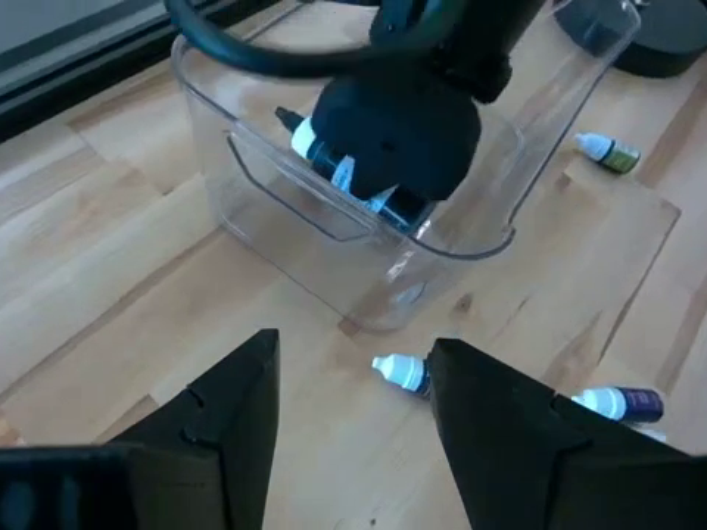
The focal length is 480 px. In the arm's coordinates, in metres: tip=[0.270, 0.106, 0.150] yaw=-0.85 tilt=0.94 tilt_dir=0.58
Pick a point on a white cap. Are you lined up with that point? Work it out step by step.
White cap: pixel (398, 367)
Spot straight below the gripper: (280, 474)
Error right in the picture ~ 0.059 m
Error up in the picture ~ 0.052 m
Picture right, in the arm's axes = (cos(yaw), sin(yaw)) = (cos(-0.85), sin(-0.85)) = (0.660, -0.751)
Picture up, in the arm's axes = (-sin(yaw), cos(yaw)) = (0.751, 0.660)
Move = error right * picture right + error up * picture up = 0.059 * (0.660, -0.751) + 0.052 * (0.751, 0.660) = (0.078, -0.010) m
Goal = tip + move = (0.270, 0.106) + (0.078, -0.010) = (0.348, 0.096) m
Distance to move = sqrt(0.078**2 + (-0.010)**2) = 0.079 m
Lined up (within 0.02 m)? 0.079 >= 0.02, so no
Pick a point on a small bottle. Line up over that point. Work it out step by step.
Small bottle: pixel (609, 152)
Spot straight below the gripper: (280, 474)
Error right in the picture ~ 0.239 m
Error up in the picture ~ 0.231 m
Picture right, in the arm's axes = (cos(yaw), sin(yaw)) = (cos(-0.85), sin(-0.85)) = (0.660, -0.751)
Picture up, in the arm's axes = (-sin(yaw), cos(yaw)) = (0.751, 0.660)
Move = error right * picture right + error up * picture up = 0.239 * (0.660, -0.751) + 0.231 * (0.751, 0.660) = (0.331, -0.027) m
Goal = tip + move = (0.270, 0.106) + (0.331, -0.027) = (0.601, 0.079) m
Distance to move = sqrt(0.331**2 + (-0.027)**2) = 0.332 m
Lined up before the move (within 0.02 m)? 0.332 >= 0.02, so no
